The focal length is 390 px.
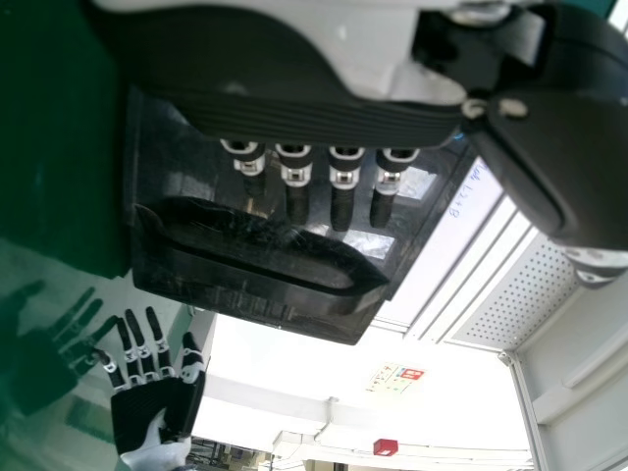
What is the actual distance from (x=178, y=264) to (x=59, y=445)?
222 millimetres

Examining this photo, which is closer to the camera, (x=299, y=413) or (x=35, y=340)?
(x=35, y=340)

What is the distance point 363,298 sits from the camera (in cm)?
31.6

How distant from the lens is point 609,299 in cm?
67.1

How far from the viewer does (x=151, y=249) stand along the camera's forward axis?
0.307m

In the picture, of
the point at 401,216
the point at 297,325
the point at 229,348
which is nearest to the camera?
the point at 401,216

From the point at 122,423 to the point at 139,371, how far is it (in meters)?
0.066

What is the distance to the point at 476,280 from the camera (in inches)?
28.53

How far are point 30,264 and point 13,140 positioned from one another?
0.087 metres

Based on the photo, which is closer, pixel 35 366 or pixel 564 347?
pixel 35 366

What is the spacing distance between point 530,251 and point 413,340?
1.123ft

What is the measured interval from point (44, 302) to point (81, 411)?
0.594 feet

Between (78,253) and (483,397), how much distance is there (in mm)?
1144

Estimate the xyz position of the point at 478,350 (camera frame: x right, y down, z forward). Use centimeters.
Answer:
(39.4, 31.8, 88.6)

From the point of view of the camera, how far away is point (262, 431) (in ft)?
3.290

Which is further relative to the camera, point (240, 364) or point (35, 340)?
point (240, 364)

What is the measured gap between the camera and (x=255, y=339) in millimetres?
896

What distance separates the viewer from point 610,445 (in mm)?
584

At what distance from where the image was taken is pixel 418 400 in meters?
1.045

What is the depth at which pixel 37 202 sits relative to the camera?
191 mm

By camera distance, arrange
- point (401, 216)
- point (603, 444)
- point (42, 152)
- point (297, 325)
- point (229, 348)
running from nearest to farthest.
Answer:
point (42, 152), point (401, 216), point (297, 325), point (603, 444), point (229, 348)

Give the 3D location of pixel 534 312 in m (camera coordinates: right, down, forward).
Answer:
(0.492, 0.204, 0.793)

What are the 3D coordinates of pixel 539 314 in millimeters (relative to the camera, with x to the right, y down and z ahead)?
(510, 211, 797)
